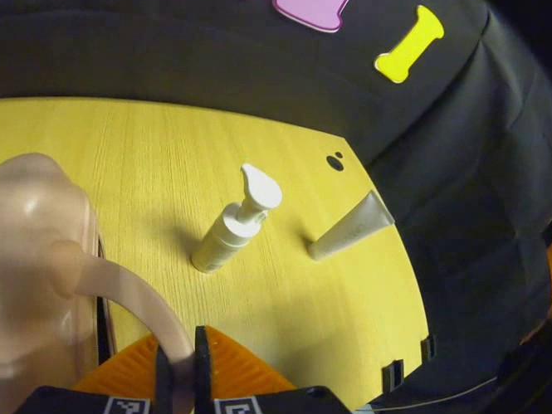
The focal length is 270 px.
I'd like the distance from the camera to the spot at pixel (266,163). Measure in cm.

54.9

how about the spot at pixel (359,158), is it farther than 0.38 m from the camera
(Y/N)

Y

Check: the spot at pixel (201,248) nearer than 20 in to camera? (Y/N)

Y

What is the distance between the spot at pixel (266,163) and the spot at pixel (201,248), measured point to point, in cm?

28.8

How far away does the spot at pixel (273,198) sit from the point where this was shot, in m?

0.249

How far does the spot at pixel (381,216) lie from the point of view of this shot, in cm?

35.9

